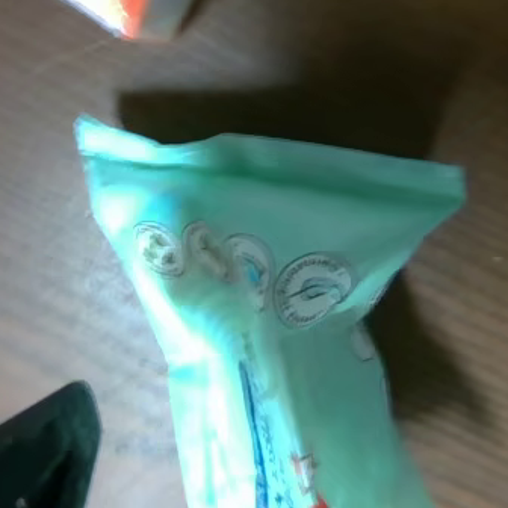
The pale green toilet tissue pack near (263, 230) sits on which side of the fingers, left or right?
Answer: To reach the pale green toilet tissue pack near (263, 230), the hand has to go left.
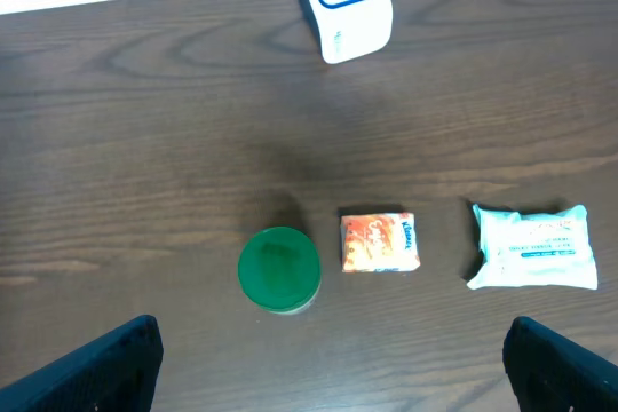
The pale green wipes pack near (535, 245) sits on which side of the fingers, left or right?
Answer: To reach the pale green wipes pack near (535, 245), the hand has to go right.
